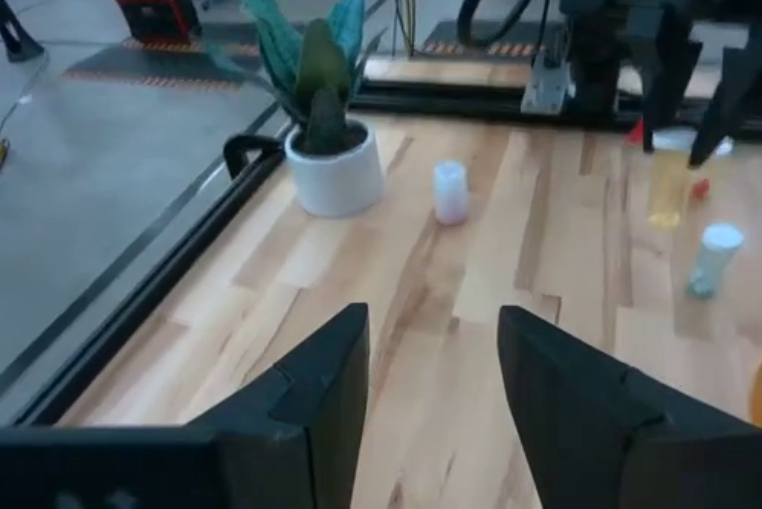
[request] lateral offset of the yellow-bodied medicine bottle @ (669, 187) from the gripper fingers?
(A) left 17.5 centimetres
(B) right 17.5 centimetres
[reply] B
[request] How far must you still advance to be level with the yellow-bodied medicine bottle @ (669, 187)?
(A) 14.2 centimetres
(B) 22.4 centimetres
[reply] B
